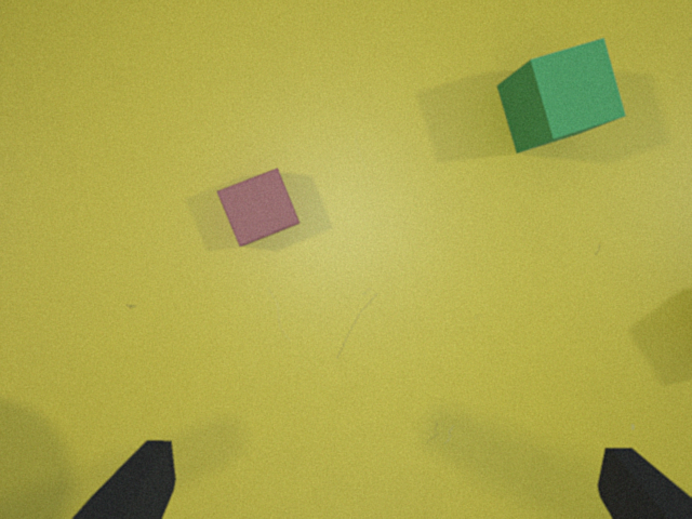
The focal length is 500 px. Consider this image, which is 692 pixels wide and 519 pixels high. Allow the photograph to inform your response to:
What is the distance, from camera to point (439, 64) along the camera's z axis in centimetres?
18.7

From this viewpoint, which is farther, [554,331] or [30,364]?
[554,331]

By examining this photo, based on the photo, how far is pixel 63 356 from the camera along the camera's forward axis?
6.87 inches

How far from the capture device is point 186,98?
17.7cm

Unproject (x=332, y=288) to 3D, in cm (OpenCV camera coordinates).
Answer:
(-0.5, 1.1, 18.5)

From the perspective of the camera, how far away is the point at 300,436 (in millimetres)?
185

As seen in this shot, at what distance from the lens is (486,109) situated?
18.9cm

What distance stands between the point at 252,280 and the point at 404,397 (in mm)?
72

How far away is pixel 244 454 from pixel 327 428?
0.103 feet

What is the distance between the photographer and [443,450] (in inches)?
7.52

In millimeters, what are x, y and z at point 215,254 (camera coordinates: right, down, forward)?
(-47, -2, 179)

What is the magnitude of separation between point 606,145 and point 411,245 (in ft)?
0.286

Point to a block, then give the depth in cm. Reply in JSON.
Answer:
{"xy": [560, 95], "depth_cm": 16.4}

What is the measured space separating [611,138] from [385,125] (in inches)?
3.54

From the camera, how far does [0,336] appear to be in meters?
0.172

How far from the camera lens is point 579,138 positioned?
0.636ft
